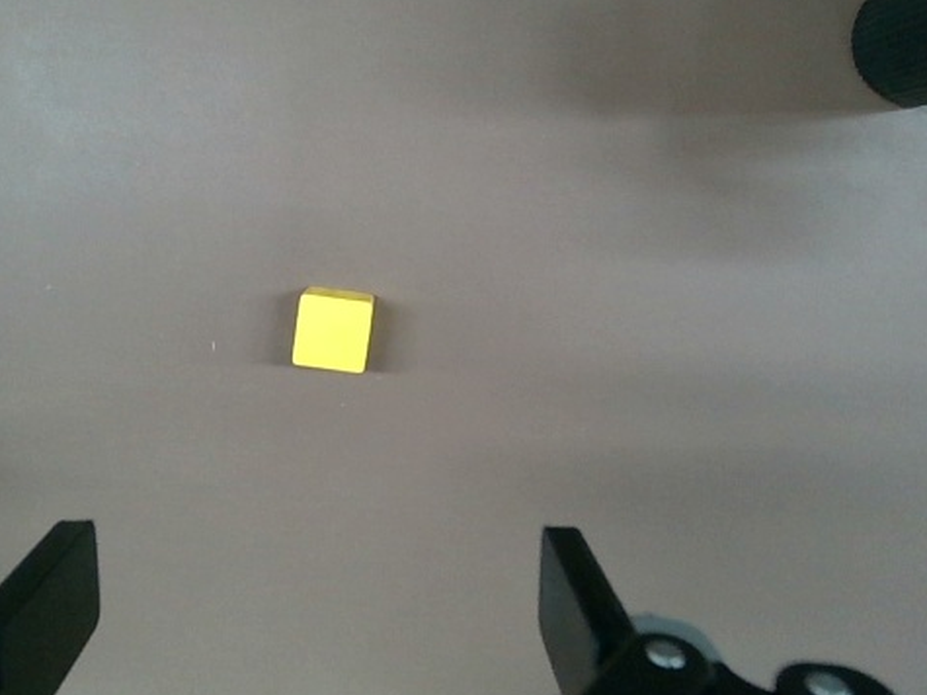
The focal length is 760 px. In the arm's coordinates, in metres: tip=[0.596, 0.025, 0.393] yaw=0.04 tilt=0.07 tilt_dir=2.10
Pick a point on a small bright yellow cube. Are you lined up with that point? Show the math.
Small bright yellow cube: at (334, 317)
Where the gripper would land: (372, 329)
Offset right in the picture: about -0.026 m
Offset up in the picture: about 0.009 m
Picture right, in the arm's axes = (cos(yaw), sin(yaw)) = (cos(0.04), sin(0.04)) = (0.999, 0.040)
Picture up, in the arm's axes = (-sin(yaw), cos(yaw)) = (-0.040, 0.999)
Move = offset right * picture right + offset up * picture up = -0.026 * (0.999, 0.040) + 0.009 * (-0.040, 0.999) = (-0.026, 0.008) m
New position = tip + move = (0.596, 0.025) + (-0.026, 0.008) = (0.570, 0.033) m
Distance to move = sqrt((-0.026)^2 + 0.008^2) = 0.027 m
Lined up (within 0.02 m)? 0.027 >= 0.02, so no
